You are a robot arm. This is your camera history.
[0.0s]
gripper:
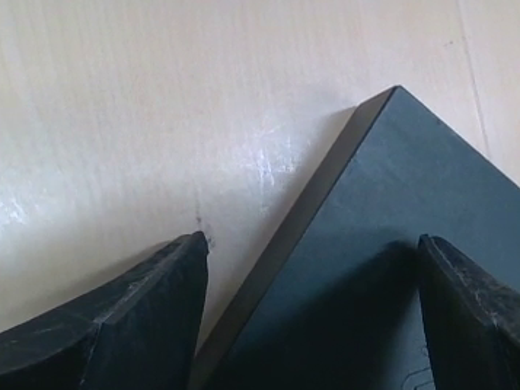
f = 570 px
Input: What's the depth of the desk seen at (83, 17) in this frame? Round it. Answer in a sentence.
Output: The camera is separated from the desk seen at (83, 17) by 15 centimetres.
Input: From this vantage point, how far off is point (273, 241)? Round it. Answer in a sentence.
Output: From the lens, point (273, 241) is about 16 centimetres away.
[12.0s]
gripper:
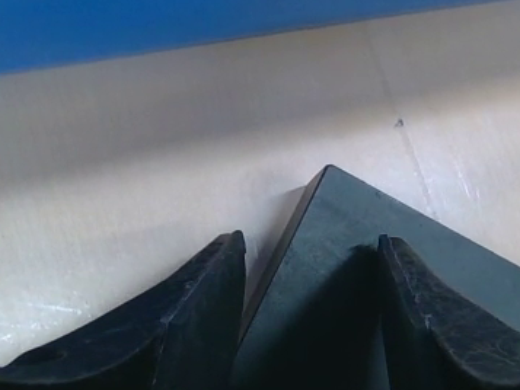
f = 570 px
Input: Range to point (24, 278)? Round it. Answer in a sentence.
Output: From the lens, point (24, 278) is about 15 centimetres away.
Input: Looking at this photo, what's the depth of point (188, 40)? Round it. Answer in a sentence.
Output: Point (188, 40) sits 16 centimetres from the camera.
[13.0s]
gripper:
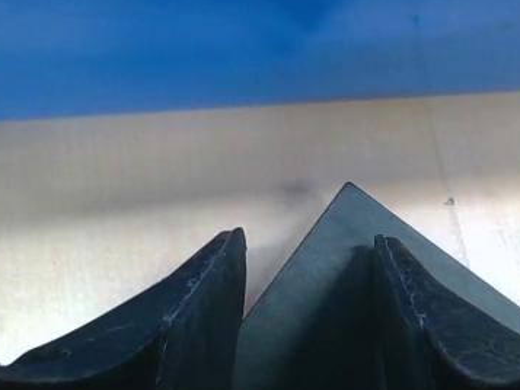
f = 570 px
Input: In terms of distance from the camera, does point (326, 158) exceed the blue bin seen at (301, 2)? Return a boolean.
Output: True
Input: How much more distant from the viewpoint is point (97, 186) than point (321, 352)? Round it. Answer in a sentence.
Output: Compared with point (321, 352), point (97, 186) is farther from the lens by 4 centimetres.
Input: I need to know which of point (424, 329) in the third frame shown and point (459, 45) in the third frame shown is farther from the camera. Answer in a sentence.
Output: Of point (424, 329) in the third frame shown and point (459, 45) in the third frame shown, the one with the larger depth is point (459, 45) in the third frame shown.
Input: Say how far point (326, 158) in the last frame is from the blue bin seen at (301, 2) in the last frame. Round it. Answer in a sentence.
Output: Point (326, 158) in the last frame and the blue bin seen at (301, 2) in the last frame sit about 7 centimetres from each other.
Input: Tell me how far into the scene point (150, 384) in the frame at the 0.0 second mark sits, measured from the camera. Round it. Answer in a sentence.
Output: Point (150, 384) in the frame at the 0.0 second mark lies at roughly 11 centimetres from the camera.
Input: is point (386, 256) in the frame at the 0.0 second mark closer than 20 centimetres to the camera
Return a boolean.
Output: True
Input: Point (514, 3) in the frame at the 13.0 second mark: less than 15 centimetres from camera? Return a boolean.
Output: True
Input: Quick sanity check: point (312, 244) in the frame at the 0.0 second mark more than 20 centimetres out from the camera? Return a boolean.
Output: False
